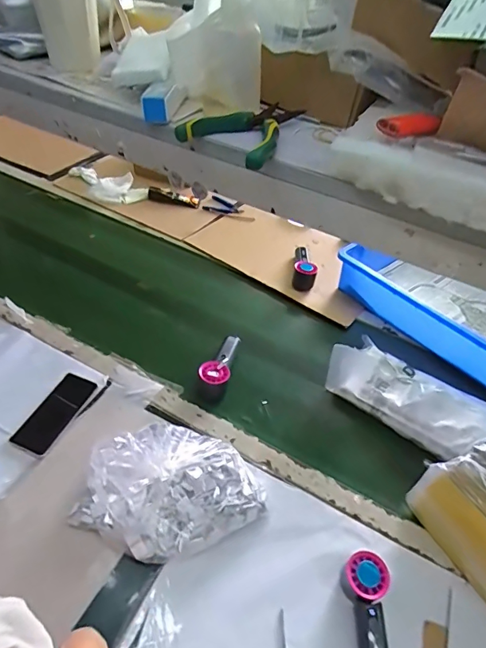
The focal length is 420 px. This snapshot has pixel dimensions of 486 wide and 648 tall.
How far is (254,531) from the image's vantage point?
2.064 feet

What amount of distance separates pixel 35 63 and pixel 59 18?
0.066 metres

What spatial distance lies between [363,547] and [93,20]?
0.819m

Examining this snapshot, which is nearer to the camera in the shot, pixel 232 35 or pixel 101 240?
pixel 232 35

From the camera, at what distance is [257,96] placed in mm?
478

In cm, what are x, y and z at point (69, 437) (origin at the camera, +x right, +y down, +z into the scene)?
(-29.4, 19.1, 71.1)

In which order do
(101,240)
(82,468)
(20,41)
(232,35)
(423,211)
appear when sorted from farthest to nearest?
1. (101,240)
2. (82,468)
3. (20,41)
4. (232,35)
5. (423,211)

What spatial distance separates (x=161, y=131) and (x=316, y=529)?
1.934ft

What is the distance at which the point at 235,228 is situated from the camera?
125.3cm

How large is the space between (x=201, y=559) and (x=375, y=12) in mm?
727

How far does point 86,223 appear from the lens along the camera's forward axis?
1253 mm

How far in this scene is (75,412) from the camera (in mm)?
745

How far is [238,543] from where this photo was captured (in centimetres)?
61.6

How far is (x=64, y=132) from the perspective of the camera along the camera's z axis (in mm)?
545

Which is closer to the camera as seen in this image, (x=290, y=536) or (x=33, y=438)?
(x=290, y=536)

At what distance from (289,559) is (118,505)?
0.860ft

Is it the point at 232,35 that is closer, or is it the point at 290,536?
the point at 232,35

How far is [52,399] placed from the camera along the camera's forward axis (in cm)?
75.8

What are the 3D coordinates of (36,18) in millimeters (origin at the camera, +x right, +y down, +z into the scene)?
(-275, -407, 560)

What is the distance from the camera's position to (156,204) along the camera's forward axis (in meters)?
1.239

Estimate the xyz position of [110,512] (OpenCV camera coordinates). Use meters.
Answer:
(-0.188, 0.269, 0.600)

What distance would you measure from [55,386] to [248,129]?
577mm

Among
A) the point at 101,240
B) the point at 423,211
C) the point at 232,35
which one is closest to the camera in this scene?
the point at 423,211
